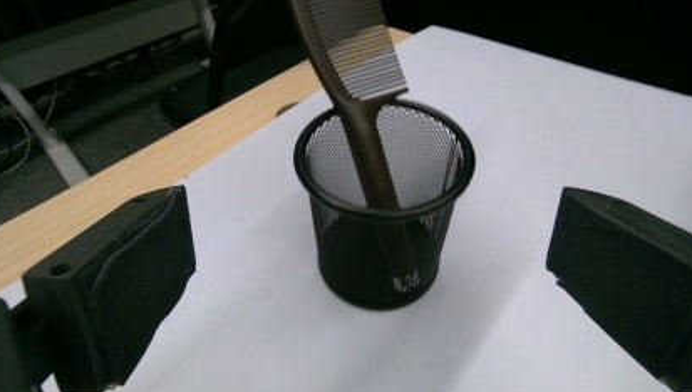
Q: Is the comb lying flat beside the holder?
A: No, the comb is standing inside the holder.
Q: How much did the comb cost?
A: Can't tell from a photo.
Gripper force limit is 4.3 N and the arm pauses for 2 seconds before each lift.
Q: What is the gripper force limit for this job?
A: The gripper force limit is 4.3 N.
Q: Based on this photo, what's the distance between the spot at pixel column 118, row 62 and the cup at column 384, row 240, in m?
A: 2.125 metres
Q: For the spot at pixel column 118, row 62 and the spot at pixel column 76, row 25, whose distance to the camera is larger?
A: The spot at pixel column 118, row 62
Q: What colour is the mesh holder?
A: The mesh holder is black.
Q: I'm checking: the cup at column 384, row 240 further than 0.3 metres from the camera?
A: No
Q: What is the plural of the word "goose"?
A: Geese
